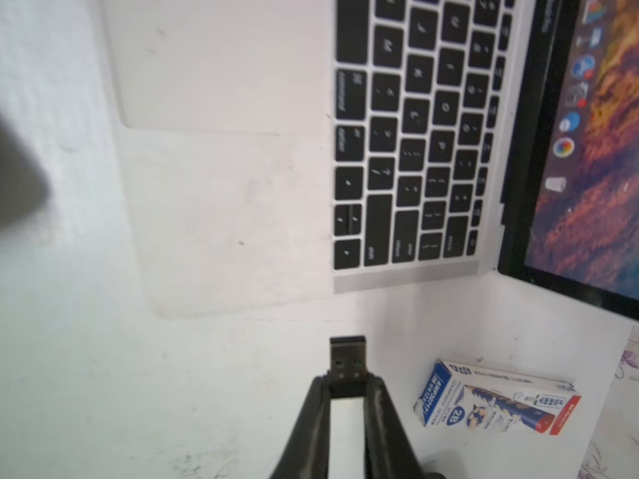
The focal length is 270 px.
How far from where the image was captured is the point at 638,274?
0.396ft

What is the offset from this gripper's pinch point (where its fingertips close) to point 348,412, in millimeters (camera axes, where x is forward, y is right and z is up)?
(104, 13, -70)

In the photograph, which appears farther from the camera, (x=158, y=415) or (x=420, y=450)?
(x=420, y=450)

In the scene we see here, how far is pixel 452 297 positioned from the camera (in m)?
0.191

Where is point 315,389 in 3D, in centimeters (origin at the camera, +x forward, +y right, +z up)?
(8.4, -0.1, -4.3)

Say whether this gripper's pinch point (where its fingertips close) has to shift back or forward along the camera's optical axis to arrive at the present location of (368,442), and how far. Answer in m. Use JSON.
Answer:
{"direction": "back", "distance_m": 0.029}

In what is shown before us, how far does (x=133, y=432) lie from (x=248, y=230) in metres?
0.133

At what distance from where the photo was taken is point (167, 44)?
0.369ft

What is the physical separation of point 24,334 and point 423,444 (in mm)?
277

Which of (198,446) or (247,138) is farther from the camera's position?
(198,446)

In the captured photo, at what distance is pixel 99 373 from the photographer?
0.152m

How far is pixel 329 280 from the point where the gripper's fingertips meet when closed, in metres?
0.067

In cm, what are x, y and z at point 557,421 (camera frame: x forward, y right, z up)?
(24.6, 23.5, -16.8)

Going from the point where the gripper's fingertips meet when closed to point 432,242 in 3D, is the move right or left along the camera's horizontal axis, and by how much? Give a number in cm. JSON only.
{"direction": "right", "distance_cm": 6.3}

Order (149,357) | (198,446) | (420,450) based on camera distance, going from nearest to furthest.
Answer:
(149,357) < (198,446) < (420,450)

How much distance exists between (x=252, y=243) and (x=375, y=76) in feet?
0.326

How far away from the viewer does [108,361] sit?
0.497 feet

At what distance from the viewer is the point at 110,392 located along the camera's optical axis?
157 mm

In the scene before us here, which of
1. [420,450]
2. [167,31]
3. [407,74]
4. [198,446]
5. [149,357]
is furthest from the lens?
[420,450]

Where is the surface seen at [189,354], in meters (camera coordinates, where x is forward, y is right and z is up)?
(0.160, -0.073, -0.061)

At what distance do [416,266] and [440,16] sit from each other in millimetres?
127

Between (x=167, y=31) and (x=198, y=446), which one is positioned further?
(x=198, y=446)

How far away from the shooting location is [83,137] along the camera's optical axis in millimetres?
122

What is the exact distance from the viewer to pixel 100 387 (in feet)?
0.508

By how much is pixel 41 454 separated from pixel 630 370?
0.543 metres

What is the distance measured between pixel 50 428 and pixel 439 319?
237 mm

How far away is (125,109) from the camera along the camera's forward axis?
0.382 feet
